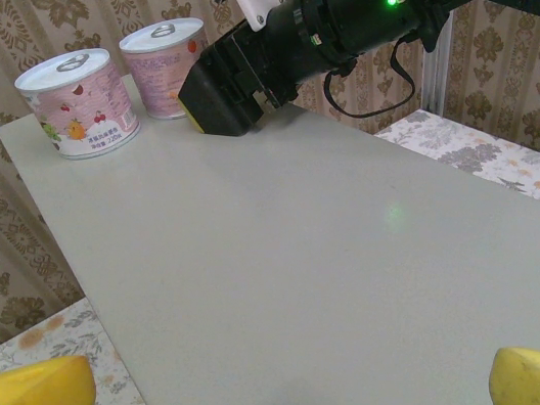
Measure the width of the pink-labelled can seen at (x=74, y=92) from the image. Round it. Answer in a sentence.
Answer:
The physical width of the pink-labelled can seen at (x=74, y=92) comes out to 7 centimetres.
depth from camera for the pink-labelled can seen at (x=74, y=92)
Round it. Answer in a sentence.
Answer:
Judging by eye, the pink-labelled can seen at (x=74, y=92) is 29 centimetres from the camera.
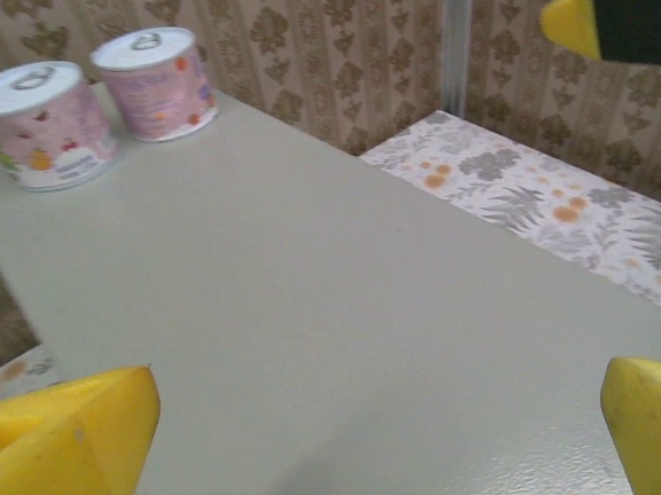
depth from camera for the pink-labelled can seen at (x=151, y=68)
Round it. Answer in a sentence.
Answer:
Judging by eye, the pink-labelled can seen at (x=151, y=68) is 31 centimetres from the camera.
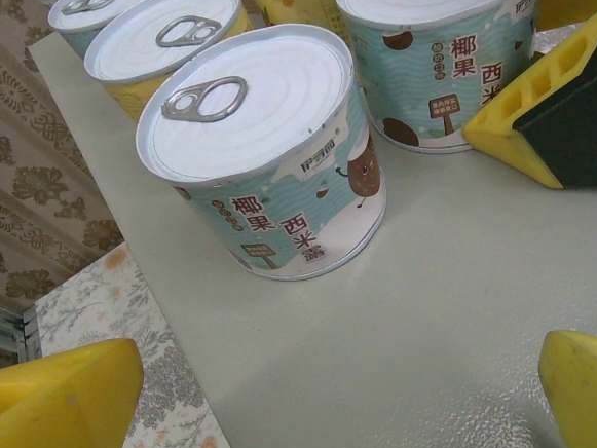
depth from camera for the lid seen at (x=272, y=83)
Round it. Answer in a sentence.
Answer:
Judging by eye, the lid seen at (x=272, y=83) is 13 centimetres from the camera.
